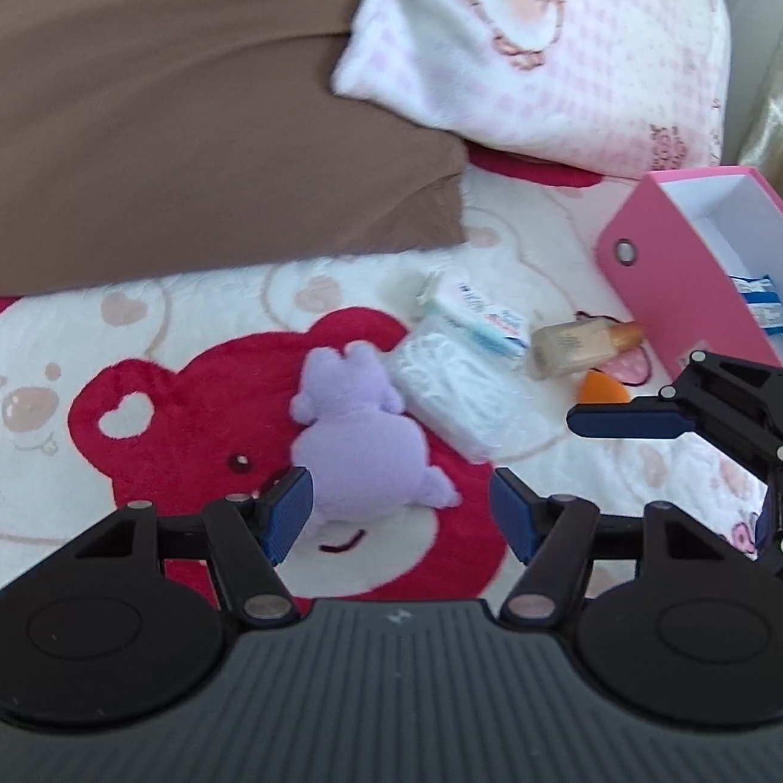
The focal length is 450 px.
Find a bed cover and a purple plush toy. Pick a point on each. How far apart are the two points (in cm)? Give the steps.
Bed cover: pixel (26, 395), depth ≈ 22.6 cm
Purple plush toy: pixel (364, 455), depth ≈ 23.6 cm
Difference across the image ≈ 23.3 cm
Depth difference = 23.6 − 22.6 = 1.0 cm
Total distance = √(difference across the image² + depth difference²) = √(23.3² + 1.0²) = 23.3 cm
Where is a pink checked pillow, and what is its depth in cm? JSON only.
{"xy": [618, 88], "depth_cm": 36.1}
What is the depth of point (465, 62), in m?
0.257
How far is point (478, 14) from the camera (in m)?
0.236
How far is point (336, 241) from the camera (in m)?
0.305
